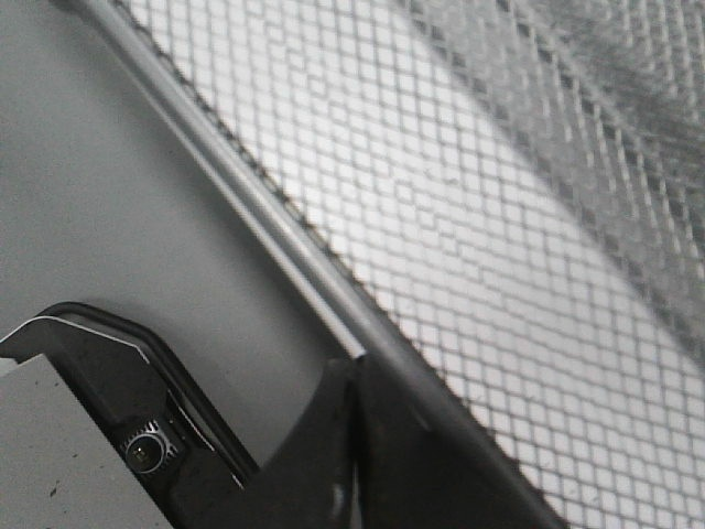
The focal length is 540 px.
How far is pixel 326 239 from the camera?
0.542 feet

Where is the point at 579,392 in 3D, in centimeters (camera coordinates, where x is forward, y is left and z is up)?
(17.8, -7.5, -4.6)

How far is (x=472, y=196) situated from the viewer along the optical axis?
0.596ft

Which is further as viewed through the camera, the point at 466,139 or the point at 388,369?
the point at 466,139

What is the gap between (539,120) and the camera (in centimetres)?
18.9

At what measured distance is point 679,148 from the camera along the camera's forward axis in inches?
7.60

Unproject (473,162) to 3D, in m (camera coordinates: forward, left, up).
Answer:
(0.183, -0.042, 0.030)

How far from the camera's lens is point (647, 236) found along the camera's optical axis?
18.8cm

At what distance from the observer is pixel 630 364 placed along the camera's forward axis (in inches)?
7.18

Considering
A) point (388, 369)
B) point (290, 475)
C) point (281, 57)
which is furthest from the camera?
point (281, 57)

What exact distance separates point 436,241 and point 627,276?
0.222 ft

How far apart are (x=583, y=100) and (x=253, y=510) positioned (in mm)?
181

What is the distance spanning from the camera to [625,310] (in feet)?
0.605

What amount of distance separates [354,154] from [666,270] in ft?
0.375

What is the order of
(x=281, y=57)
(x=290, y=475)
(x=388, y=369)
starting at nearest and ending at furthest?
(x=290, y=475)
(x=388, y=369)
(x=281, y=57)

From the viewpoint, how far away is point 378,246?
17.2 cm

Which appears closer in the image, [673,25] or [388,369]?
[388,369]

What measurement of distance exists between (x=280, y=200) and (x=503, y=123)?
0.082m

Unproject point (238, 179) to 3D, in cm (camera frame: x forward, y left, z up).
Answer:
(15.6, 3.2, 2.1)

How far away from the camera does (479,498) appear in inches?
2.53

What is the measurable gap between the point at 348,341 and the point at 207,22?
0.110 metres

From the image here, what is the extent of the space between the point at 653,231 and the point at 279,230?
0.129m

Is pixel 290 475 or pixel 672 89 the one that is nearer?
pixel 290 475
